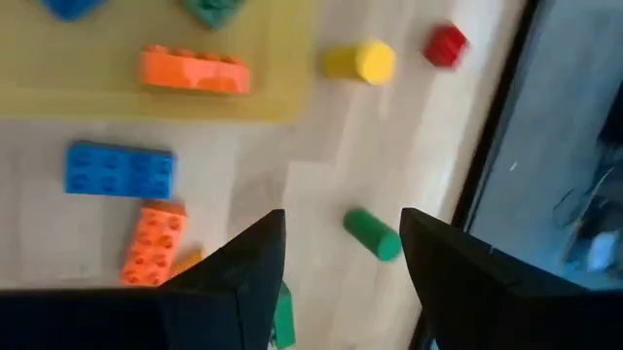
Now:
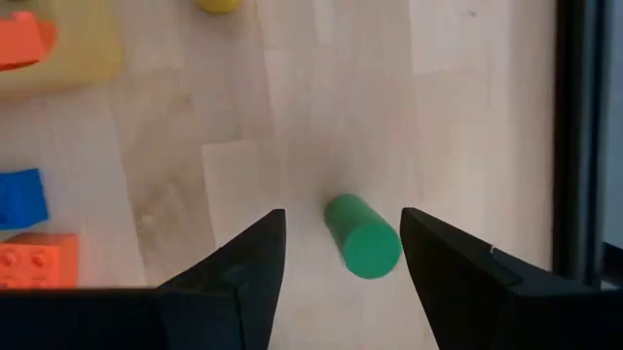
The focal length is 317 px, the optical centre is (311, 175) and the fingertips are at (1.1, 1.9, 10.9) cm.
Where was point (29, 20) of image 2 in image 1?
[246, 72]
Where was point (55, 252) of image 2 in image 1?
[185, 220]
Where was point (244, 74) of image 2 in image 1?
[331, 122]
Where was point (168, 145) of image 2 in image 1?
[270, 156]
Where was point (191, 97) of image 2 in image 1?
[295, 128]
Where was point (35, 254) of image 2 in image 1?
[171, 220]
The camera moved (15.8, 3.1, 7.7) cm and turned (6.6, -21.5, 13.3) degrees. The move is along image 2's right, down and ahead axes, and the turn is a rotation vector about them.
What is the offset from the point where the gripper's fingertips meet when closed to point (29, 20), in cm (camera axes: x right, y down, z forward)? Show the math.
Match in image 1: (246, 72)
Lens distortion: small
With the camera's turn undone = (246, 72) rotated by (-6.6, 21.5, -13.3) degrees = (349, 116)
Parallax in x = 349 − 29 = 320 px
Pixels from centre = 349 − 311 = 38 px
Depth = (focal length × move right − pixels from centre × move ahead) / parallax = (317 × 15.8 − 38 × 7.7) / 320 = (5008.6 − 292.6) / 320 = 4716 / 320 = 14.7 cm
Right of the camera = (x − centre x) × depth / focal length = (29 − 311) × 14.7 / 317 = -13.1 cm
Down from the camera = (y − centre y) × depth / focal length = (20 − 175) × 14.7 / 317 = -7.2 cm
From the fingertips = (right, down, depth) − fingertips = (-13.1, -7.2, 14.7) − (1.1, 1.9, 10.9) = (-14.2, -9.1, 3.8) cm
Between the fingers? no
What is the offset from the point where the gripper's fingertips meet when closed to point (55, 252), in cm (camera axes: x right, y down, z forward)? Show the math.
Match in image 1: (185, 220)
Lens distortion: small
With the camera's turn undone = (185, 220) rotated by (-6.6, 21.5, -13.3) degrees = (325, 267)
Parallax in x = 325 − 55 = 270 px
Pixels from centre = 325 − 311 = 14 px
Depth = (focal length × move right − pixels from centre × move ahead) / parallax = (317 × 15.8 − 14 × 7.7) / 270 = (5008.6 − 107.8) / 270 = 4900.8 / 270 = 18.2 cm
Right of the camera ≈ -14.9 cm
Down from the camera ≈ 4.4 cm
From the fingertips = (right, down, depth) − fingertips = (-14.9, 4.4, 18.2) − (1.1, 1.9, 10.9) = (-16.0, 2.5, 7.3) cm
Between the fingers? no
